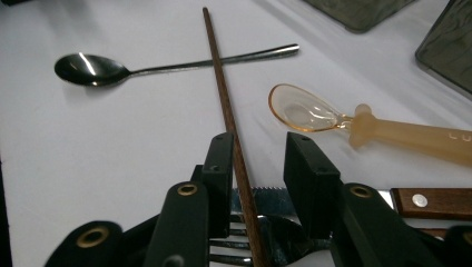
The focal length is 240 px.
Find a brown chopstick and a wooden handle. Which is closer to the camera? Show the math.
Brown chopstick: pixel (219, 72), depth: about 17.8 cm
Wooden handle: pixel (429, 203), depth: about 11.0 cm
Compare the depths: 11.0 < 17.8
Closer to the camera: wooden handle
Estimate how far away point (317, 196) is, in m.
0.07
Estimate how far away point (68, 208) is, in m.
0.14
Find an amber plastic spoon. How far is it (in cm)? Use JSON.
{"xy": [312, 111], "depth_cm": 15.1}
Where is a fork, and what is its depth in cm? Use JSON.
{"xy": [277, 239], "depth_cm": 11.6}
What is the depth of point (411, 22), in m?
0.18
